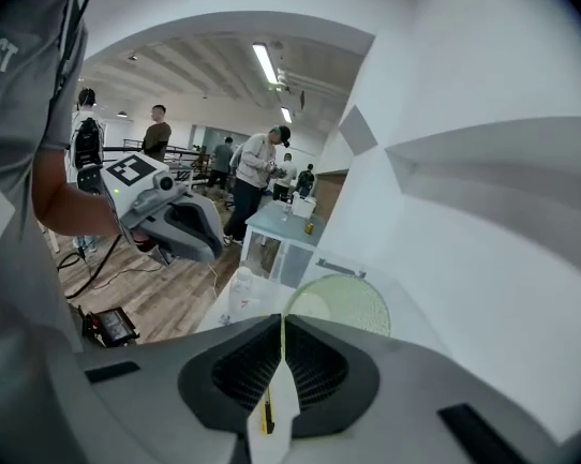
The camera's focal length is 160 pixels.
**Question:** What's the depth to the side table seen at (286, 228)?
**Answer:** Roughly 141.3 cm

**Question:** Of pixel (150, 269) and pixel (182, 103), which sits deeper in the scene?
**Answer:** Pixel (182, 103)

**Question:** what depth is pixel (158, 178) at
**Answer:** Roughly 17.0 cm

**Question:** How far is pixel (157, 328) from where the picture was taken?
**Answer:** Roughly 81.8 cm

**Question:** camera to pixel (193, 302) distance pls
**Answer:** Roughly 114.4 cm

**Question:** Check: pixel (344, 245) nearer than 33 cm to camera?
**Answer:** No

**Question:** What distance is pixel (136, 285) from the camera at?
**Answer:** Roughly 100.5 cm

**Question:** How distant is the side table seen at (286, 228) from pixel (182, 103)?
**Answer:** Roughly 579.6 cm

